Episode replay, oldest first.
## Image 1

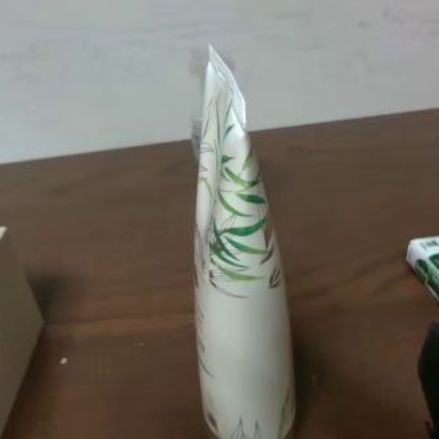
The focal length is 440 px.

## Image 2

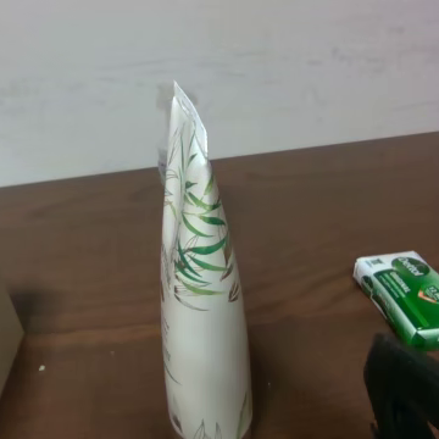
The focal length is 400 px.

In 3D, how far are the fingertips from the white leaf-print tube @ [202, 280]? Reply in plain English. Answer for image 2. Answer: 8 centimeters from the fingertips.
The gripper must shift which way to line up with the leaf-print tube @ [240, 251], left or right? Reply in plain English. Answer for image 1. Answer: Hmm, right.
